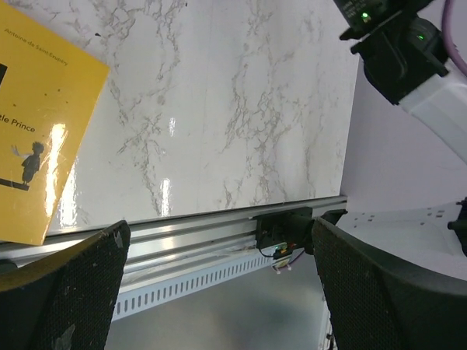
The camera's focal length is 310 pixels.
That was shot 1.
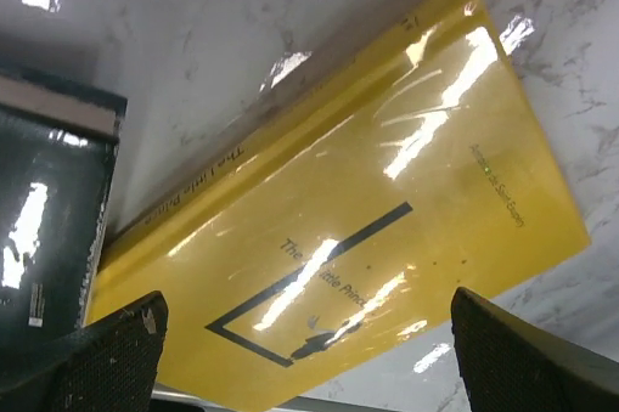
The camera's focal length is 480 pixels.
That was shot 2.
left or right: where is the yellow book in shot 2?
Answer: right
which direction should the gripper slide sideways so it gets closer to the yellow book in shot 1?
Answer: left
